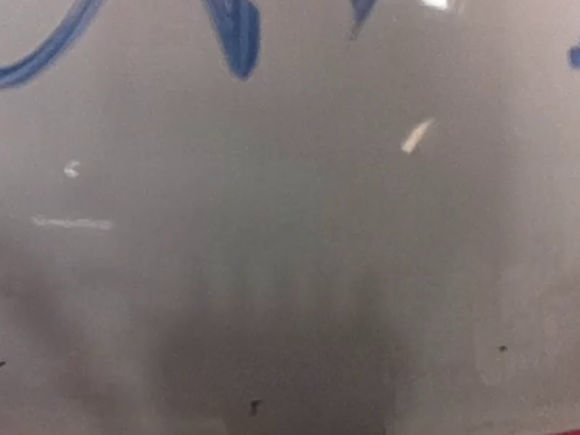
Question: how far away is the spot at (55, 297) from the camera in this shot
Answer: About 10.6 centimeters.

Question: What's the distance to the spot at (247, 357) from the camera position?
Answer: About 10.4 centimeters.

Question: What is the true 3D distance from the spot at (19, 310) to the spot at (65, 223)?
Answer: About 2.4 centimeters.

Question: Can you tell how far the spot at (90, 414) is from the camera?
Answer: About 10.0 centimeters.

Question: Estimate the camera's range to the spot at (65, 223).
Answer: About 10.7 centimeters.

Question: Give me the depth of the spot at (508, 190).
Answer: About 10.8 centimeters.

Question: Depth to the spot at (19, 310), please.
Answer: About 10.5 centimeters.

